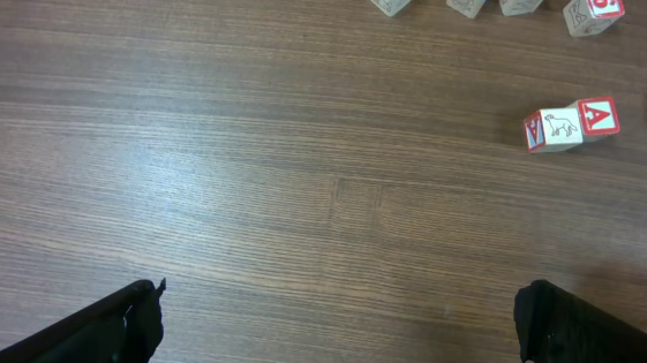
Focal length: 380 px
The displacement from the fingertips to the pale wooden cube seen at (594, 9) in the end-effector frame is 207 mm right, 55 mm up and 266 mm forward.
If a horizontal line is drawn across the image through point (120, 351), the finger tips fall above it.
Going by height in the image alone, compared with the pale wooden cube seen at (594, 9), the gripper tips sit lower.
